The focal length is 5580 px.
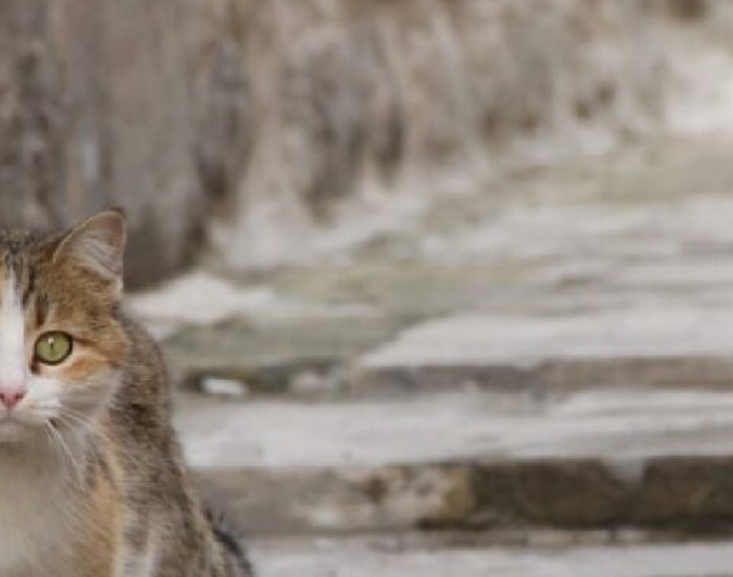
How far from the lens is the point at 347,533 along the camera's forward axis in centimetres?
902

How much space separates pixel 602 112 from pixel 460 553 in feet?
37.8

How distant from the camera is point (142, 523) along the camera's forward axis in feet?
20.2

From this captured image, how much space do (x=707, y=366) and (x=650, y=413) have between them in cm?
63

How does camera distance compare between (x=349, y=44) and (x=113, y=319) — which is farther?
(x=349, y=44)

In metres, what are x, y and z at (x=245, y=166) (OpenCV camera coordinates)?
(-0.30, -0.31, 13.94)

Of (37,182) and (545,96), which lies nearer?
(37,182)

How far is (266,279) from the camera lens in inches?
521

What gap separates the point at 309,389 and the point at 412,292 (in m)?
2.42

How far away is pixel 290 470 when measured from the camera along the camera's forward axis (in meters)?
8.99

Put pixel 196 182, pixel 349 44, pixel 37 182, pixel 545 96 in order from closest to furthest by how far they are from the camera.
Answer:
pixel 37 182 → pixel 196 182 → pixel 349 44 → pixel 545 96

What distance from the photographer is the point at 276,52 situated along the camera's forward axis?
14.5m

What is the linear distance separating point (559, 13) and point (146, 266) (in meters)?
7.14

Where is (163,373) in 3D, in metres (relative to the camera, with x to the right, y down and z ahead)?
(-0.24, 0.10, 6.64)

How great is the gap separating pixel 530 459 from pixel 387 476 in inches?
9.7

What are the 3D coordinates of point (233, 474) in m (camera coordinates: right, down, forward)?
(-0.21, 0.30, 8.99)

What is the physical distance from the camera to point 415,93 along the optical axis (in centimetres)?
1668

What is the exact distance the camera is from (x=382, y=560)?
8.60 metres

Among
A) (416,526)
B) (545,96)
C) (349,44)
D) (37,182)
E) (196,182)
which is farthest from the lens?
(545,96)

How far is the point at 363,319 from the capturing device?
11.9 m

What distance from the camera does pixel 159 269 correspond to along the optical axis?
12.5m

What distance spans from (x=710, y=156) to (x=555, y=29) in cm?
77

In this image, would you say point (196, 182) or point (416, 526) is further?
point (196, 182)
